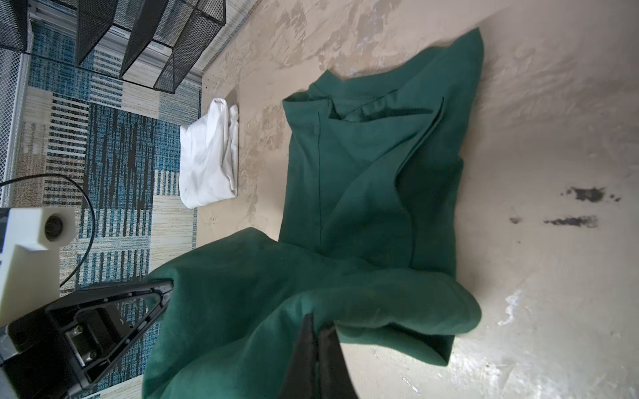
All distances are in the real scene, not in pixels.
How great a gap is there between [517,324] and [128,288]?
306 millimetres

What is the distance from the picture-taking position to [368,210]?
0.229 meters

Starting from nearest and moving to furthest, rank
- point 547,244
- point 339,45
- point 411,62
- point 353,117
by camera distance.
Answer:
point 547,244
point 411,62
point 353,117
point 339,45

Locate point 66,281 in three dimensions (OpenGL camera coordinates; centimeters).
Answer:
(-58.5, -18.5, -52.5)

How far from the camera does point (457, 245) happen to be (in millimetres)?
192

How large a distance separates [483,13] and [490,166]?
12.2 cm

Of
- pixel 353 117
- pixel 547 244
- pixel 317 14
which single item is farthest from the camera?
pixel 317 14

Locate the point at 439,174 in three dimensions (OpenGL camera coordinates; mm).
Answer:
(109, 19, -197)

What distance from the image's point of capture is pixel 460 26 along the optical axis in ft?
0.653

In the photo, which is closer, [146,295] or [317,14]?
[146,295]

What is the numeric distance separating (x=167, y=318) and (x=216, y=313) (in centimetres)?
3.5

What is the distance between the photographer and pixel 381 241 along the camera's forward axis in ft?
0.752

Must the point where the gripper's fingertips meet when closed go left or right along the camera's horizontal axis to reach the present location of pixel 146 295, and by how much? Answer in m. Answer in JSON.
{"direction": "left", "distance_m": 0.143}

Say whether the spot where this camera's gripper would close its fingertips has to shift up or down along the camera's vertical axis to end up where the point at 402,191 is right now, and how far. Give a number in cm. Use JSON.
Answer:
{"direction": "up", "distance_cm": 5.5}

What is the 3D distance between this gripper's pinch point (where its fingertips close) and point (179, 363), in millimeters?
132

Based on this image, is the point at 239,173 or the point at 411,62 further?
the point at 239,173

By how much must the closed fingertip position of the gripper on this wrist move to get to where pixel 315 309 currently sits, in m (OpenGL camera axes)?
(0.001, 0.008, 0.004)

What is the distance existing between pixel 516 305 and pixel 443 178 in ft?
0.335

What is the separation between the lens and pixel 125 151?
615mm

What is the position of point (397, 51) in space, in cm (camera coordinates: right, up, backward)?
(8.8, 14.7, -24.1)

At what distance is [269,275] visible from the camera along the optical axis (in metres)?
0.233

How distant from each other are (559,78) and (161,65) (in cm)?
85.7

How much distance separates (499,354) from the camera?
17.0cm

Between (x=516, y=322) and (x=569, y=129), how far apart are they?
0.432 ft

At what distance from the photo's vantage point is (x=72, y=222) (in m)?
0.199

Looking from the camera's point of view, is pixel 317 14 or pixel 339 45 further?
pixel 317 14

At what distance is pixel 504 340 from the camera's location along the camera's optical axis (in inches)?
6.62
